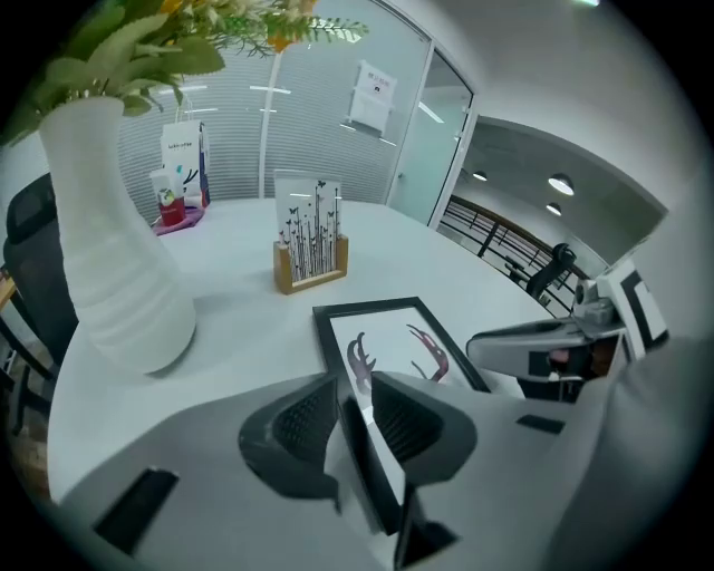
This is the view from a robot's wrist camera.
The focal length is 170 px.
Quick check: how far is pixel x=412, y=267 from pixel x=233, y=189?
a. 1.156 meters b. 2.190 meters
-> a
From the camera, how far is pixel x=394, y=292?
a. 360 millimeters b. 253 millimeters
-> b
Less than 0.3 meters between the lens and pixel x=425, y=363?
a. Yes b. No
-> a
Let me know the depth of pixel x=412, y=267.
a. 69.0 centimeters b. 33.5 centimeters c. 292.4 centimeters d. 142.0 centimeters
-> b
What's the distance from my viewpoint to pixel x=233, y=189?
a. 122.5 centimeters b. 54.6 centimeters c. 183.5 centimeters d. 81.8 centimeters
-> d
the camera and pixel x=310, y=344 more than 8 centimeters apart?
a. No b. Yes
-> b
